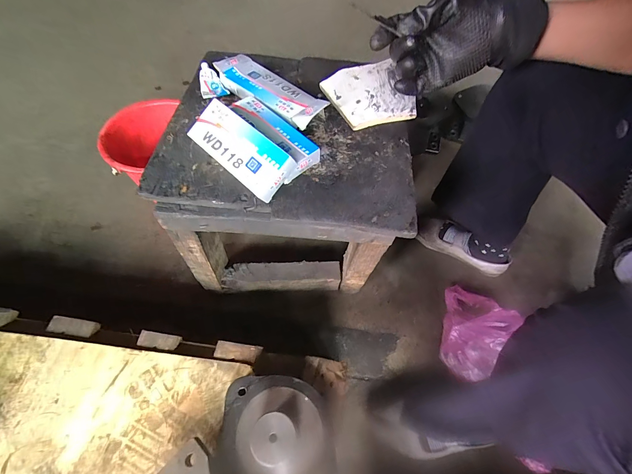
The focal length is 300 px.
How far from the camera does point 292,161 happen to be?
355mm

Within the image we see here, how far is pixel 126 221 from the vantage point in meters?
0.740

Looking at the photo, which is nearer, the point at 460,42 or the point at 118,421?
the point at 460,42

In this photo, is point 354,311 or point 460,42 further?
point 354,311

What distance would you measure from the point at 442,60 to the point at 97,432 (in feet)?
2.062

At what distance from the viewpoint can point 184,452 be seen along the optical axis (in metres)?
0.341

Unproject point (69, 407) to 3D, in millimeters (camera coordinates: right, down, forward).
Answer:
(-326, 226, 394)

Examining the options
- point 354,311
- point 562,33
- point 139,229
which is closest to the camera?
point 562,33

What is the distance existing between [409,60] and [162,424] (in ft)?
1.770

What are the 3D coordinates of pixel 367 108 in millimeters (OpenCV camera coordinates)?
(82, -206, 475)

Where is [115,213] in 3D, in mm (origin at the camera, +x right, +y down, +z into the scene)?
(-515, -60, 762)

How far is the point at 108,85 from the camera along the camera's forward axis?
110.1cm

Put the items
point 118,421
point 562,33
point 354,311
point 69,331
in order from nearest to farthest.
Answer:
point 562,33, point 118,421, point 69,331, point 354,311

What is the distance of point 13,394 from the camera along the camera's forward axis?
0.397 meters

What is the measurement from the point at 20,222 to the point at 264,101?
711 mm

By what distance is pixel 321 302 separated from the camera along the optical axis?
2.144ft

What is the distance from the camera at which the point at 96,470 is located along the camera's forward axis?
36.1cm

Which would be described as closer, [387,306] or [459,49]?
[459,49]

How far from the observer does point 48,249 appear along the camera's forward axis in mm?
687

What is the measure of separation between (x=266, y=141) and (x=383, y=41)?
6.97 inches

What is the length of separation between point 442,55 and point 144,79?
45.71 inches

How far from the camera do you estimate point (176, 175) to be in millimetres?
391

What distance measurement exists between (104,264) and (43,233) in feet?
0.637
